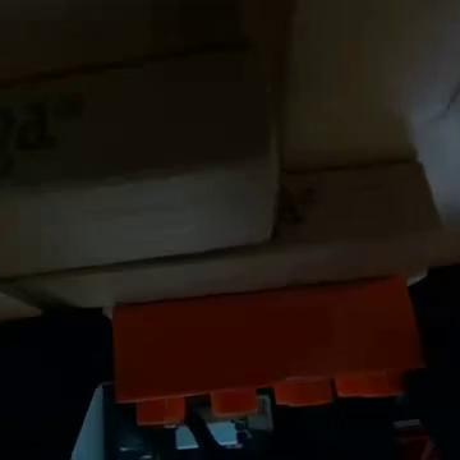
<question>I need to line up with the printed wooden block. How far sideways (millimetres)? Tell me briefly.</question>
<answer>About 28 mm left, I think.</answer>
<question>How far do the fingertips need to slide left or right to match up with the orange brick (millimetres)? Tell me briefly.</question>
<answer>Around 1 mm right.</answer>
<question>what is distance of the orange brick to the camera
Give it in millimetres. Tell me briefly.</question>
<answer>Depth: 89 mm.</answer>
